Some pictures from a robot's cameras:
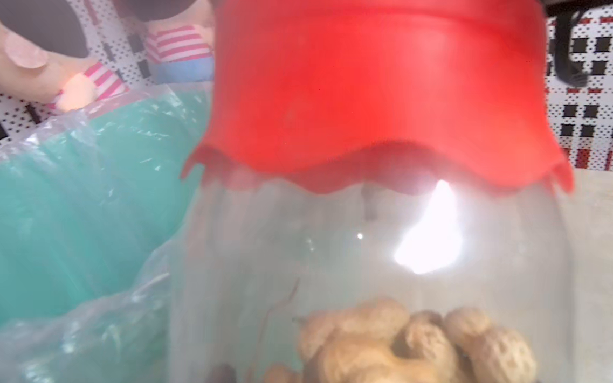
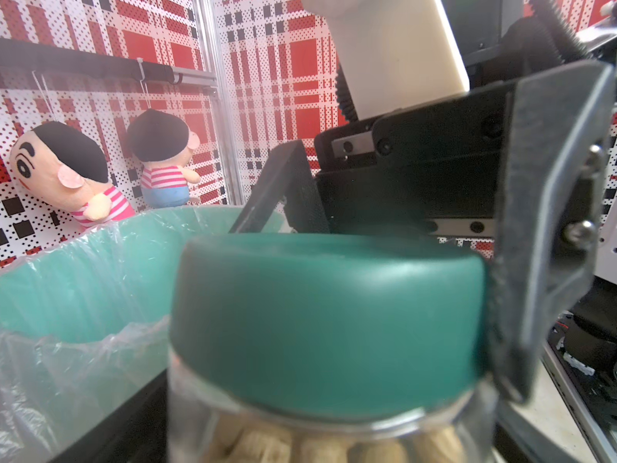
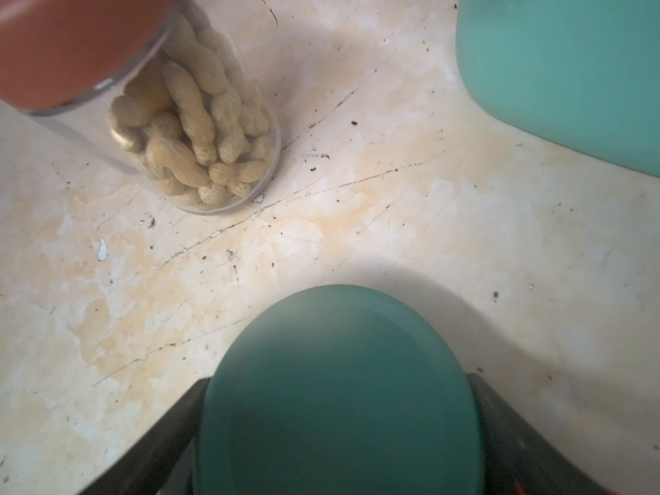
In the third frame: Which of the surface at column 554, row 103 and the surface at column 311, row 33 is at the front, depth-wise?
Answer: The surface at column 554, row 103
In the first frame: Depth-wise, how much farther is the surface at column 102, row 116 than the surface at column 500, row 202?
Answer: Roughly 24 cm
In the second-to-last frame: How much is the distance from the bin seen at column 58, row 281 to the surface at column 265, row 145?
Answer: Roughly 60 cm
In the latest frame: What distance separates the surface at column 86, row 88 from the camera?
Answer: Roughly 9 cm
